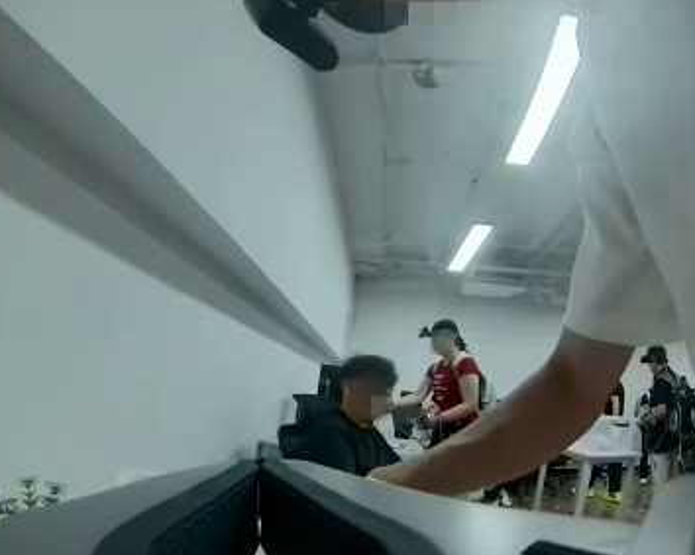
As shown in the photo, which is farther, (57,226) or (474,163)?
(474,163)

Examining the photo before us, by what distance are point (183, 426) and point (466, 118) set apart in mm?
3156

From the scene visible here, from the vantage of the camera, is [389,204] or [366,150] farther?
[389,204]

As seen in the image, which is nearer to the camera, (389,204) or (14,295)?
(14,295)

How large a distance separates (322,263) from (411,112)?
1.619 metres

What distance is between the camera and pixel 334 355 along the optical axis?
3514 mm

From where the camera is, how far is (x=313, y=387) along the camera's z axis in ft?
9.883

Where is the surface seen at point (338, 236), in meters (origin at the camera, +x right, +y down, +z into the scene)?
(-0.091, -0.464, 3.384)

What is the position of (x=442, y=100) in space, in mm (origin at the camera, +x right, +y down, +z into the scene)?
(880, -1519, 2489)

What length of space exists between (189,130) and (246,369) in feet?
3.582

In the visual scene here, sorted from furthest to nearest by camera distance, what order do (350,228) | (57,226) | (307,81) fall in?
(350,228)
(307,81)
(57,226)

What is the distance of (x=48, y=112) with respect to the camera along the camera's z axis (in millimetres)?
320

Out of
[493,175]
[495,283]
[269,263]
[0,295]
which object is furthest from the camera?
[495,283]

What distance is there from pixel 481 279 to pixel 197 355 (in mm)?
4922

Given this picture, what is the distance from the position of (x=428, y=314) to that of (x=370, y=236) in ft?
5.979

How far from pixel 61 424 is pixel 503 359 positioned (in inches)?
224.67

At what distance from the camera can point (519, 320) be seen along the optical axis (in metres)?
5.167

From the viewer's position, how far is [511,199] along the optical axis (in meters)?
3.741

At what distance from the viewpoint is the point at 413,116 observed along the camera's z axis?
267.4 centimetres

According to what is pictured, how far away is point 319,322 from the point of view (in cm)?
229.3

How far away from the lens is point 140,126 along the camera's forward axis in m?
0.433

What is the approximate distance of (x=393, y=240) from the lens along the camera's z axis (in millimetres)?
4903

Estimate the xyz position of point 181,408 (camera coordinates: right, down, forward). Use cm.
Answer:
(-52.1, 43.1, 79.7)
